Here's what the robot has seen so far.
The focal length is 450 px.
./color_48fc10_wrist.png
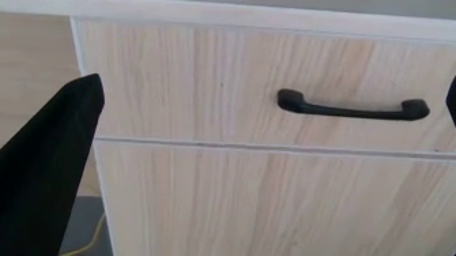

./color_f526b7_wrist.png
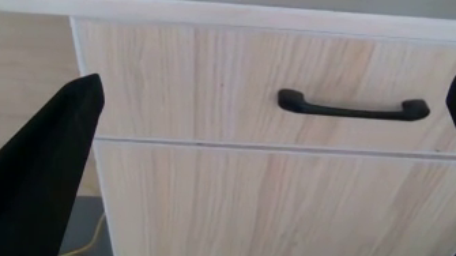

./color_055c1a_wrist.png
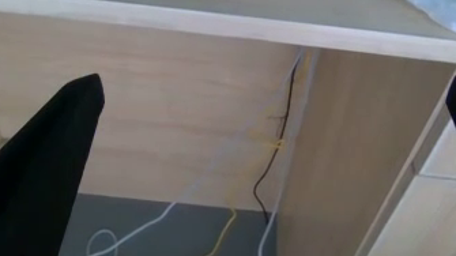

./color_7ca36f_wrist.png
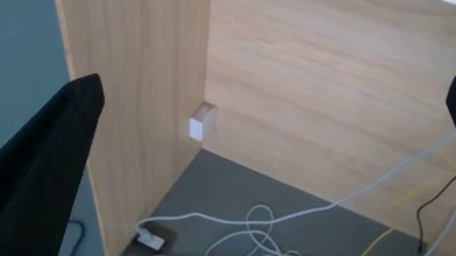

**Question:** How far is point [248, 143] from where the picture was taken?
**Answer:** 1424 mm.

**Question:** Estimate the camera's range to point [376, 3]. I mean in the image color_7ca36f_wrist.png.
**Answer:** 973 mm.

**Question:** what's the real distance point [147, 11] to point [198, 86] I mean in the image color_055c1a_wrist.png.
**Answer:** 720 mm.

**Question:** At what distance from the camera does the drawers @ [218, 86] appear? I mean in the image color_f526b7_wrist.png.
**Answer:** 414 mm.

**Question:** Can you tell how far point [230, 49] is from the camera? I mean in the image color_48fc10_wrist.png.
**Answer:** 385 mm.

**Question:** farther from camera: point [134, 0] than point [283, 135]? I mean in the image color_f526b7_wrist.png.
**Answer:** No.

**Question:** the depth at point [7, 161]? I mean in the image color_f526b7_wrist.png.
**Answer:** 91 mm.

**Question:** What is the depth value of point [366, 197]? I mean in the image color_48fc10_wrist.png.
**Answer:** 523 mm.

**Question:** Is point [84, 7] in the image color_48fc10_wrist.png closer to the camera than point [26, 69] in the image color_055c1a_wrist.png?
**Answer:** Yes.

